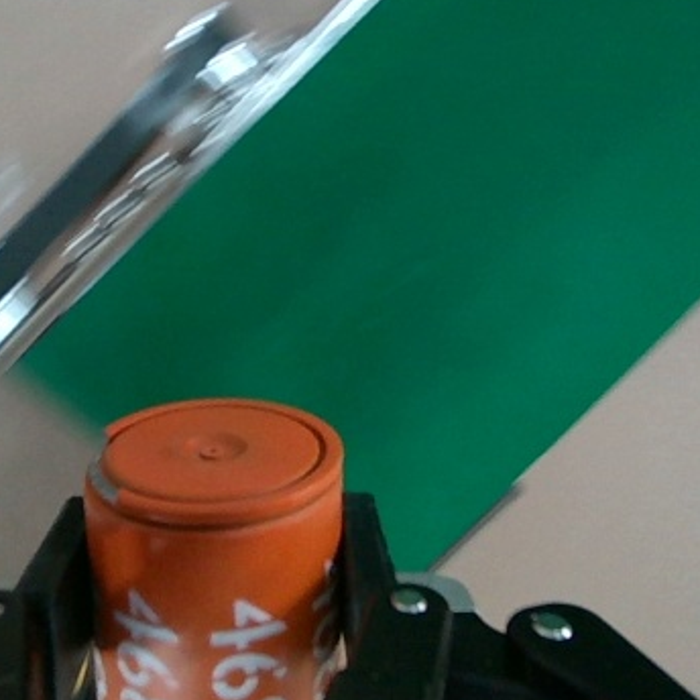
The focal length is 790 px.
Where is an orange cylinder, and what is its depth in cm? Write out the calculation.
Position in the image: (212, 495)
Endpoints: (92, 558), (334, 558)
Size in pixels = 334 − 92 = 242 px
Real size ≈ 3.9 cm
Depth = focal length × real size / size in pixels = 790 × 3.9 / 242 = 12.7 cm
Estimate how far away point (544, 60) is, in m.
0.231
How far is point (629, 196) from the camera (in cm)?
24.5
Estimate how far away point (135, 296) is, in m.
0.229
